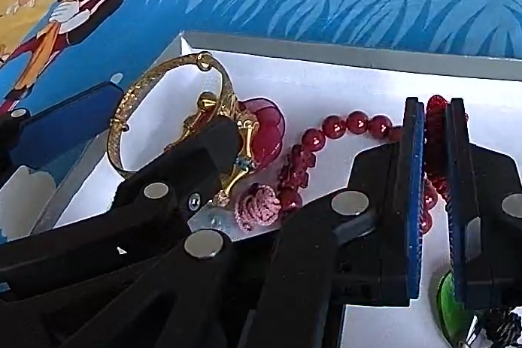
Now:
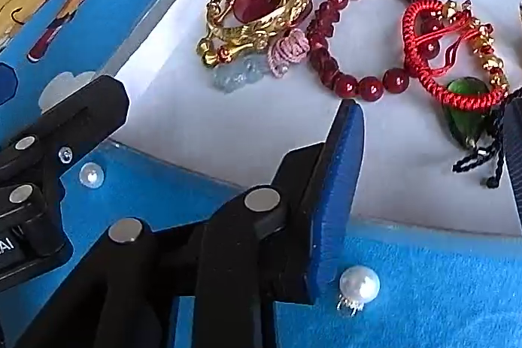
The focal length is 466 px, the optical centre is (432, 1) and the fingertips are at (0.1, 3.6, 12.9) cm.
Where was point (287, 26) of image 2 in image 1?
[254, 177]
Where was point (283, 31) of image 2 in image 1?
[249, 185]
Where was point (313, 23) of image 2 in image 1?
[284, 172]
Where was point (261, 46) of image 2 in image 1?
[225, 201]
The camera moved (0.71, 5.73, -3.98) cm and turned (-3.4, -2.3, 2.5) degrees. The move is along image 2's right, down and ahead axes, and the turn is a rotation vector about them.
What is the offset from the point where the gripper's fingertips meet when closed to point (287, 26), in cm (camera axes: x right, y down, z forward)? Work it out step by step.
In image 1: (254, 177)
Lens distortion: too large to triangulate
Depth ≈ 22.7 cm
Right of the camera ≈ -7.3 cm
Down from the camera ≈ 1.3 cm
Offset = (right, down, depth) - fingertips = (-7.3, 1.3, 22.7) - (0.1, 3.6, 12.9) = (-7.4, -2.3, 9.8) cm
Between the fingers? no
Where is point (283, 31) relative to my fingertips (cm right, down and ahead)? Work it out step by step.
In image 1: (249, 185)
Lens distortion: too large to triangulate
Depth ≈ 22.7 cm
Right of the camera ≈ -7.6 cm
Down from the camera ≈ 1.6 cm
Offset = (right, down, depth) - fingertips = (-7.6, 1.6, 22.7) - (0.1, 3.6, 12.9) = (-7.7, -2.0, 9.8) cm
Between the fingers? no
